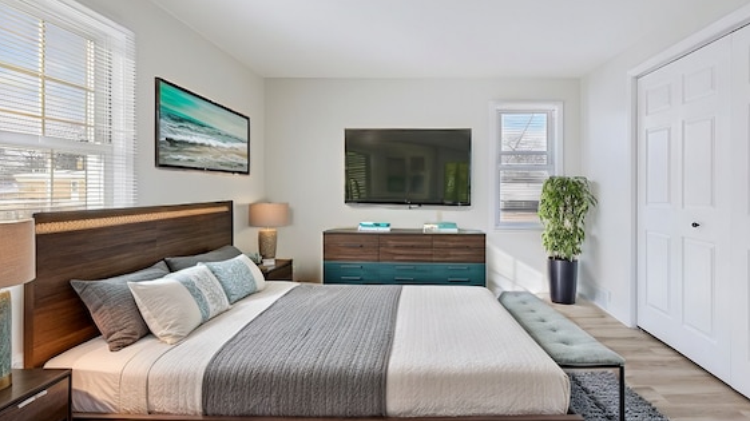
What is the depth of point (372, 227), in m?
4.238
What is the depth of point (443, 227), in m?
4.219
